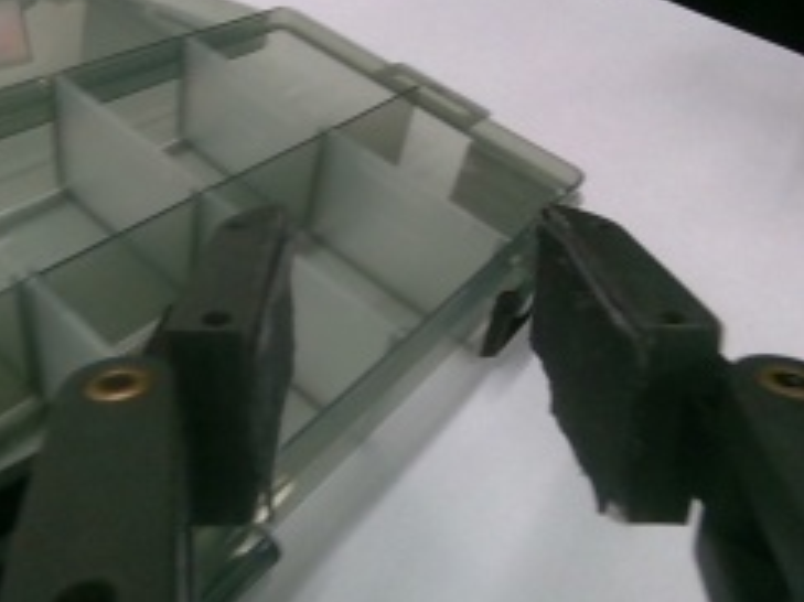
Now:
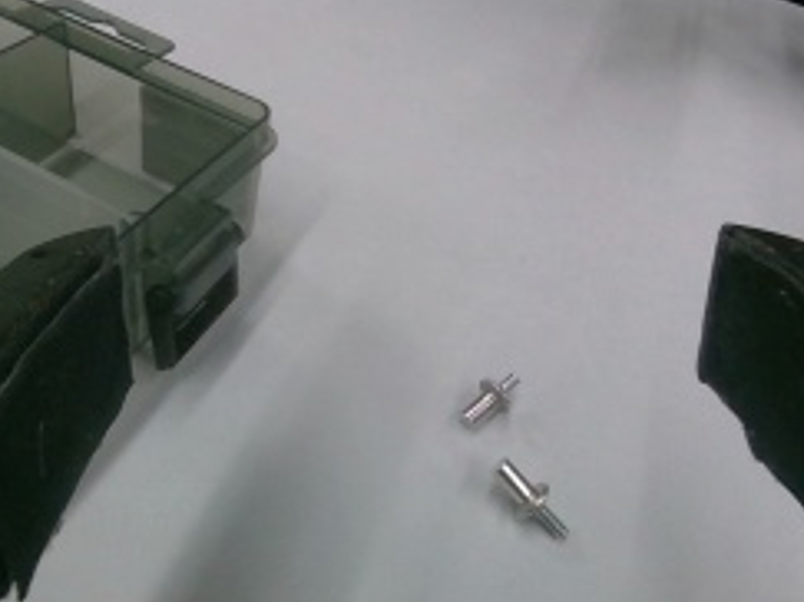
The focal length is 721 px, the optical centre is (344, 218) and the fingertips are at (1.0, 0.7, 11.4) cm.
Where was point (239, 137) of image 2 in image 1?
[551, 193]
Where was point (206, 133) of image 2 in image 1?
[519, 186]
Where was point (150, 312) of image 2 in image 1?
[496, 310]
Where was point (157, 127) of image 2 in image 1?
[474, 174]
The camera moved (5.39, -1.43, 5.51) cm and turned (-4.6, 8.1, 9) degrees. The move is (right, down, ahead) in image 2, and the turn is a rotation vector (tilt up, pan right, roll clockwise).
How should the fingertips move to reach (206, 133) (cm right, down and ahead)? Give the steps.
Same point in image 1: (519, 186)
Lens distortion: small
Corrected for the turn = (519, 186) rotated by (4.6, -8.1, -9) degrees = (404, 110)
Shift in x = 404 - 206 = 198 px
Pixels from centre = 404 - 344 = 60 px
Depth = (focal length × move right - pixels from centre × move ahead) / shift = (721 × 5.39 - 60 × 5.51) / 198 = (3886.19 - 330.6) / 198 = 3555.59 / 198 = 18.0 cm
Right of the camera = (x - centre x) × depth / focal length = (206 - 344) × 18.0 / 721 = -3.4 cm
Down from the camera = (y - centre y) × depth / focal length = (133 - 218) × 18.0 / 721 = -2.1 cm
Offset = (right, down, depth) - fingertips = (-3.4, -2.1, 18.0) - (1.0, 0.7, 11.4) = (-4.4, -2.8, 6.6) cm
Is that point where the fingertips would close? no
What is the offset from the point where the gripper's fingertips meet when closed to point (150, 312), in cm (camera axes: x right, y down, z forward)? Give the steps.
Same point in image 1: (496, 310)
Lens distortion: small
Corrected for the turn = (496, 310) rotated by (4.6, -8.1, -9) degrees = (399, 234)
Shift in x = 399 - 150 = 249 px
Pixels from centre = 399 - 344 = 55 px
Depth = (focal length × move right - pixels from centre × move ahead) / shift = (721 × 5.39 - 55 × 5.51) / 249 = (3886.19 - 303.05) / 249 = 3583.14 / 249 = 14.4 cm
Right of the camera = (x - centre x) × depth / focal length = (150 - 344) × 14.4 / 721 = -3.9 cm
Down from the camera = (y - centre y) × depth / focal length = (312 - 218) × 14.4 / 721 = 1.9 cm
Offset = (right, down, depth) - fingertips = (-3.9, 1.9, 14.4) - (1.0, 0.7, 11.4) = (-4.9, 1.2, 3.0) cm
Is that point where the fingertips would close? no
